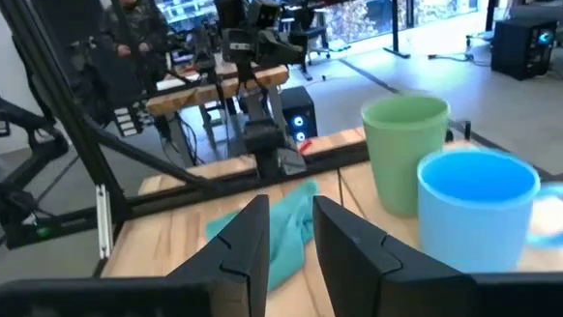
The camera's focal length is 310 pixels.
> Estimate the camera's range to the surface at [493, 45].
333.3 centimeters.
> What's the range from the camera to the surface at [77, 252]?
68.9 centimeters.
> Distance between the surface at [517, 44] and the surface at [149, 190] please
361.4 centimeters.
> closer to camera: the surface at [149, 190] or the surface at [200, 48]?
The surface at [149, 190].
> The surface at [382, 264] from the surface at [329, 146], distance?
78.3 centimeters.
